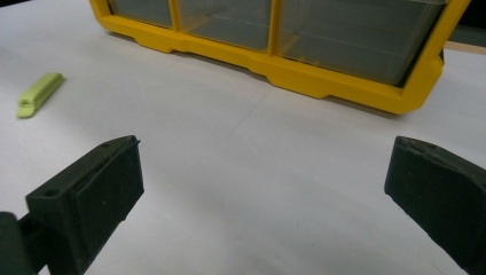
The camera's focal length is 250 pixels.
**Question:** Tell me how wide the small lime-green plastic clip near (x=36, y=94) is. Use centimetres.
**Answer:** That'd be about 1.7 centimetres.

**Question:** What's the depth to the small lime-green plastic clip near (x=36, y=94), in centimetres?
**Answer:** Depth: 22.1 centimetres.

